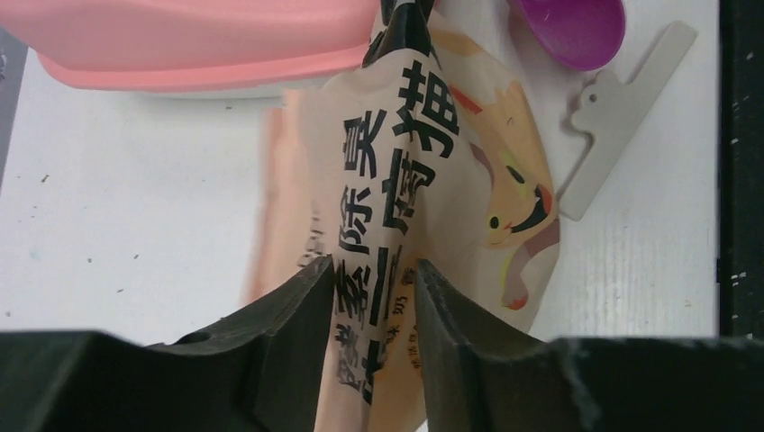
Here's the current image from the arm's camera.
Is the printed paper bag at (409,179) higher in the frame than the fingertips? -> yes
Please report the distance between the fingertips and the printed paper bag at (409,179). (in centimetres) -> 3.7 centimetres
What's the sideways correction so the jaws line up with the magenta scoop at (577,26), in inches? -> right: 4.8 inches
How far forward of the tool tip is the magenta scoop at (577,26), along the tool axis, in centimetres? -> 16.5 centimetres
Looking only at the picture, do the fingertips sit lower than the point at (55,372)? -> no
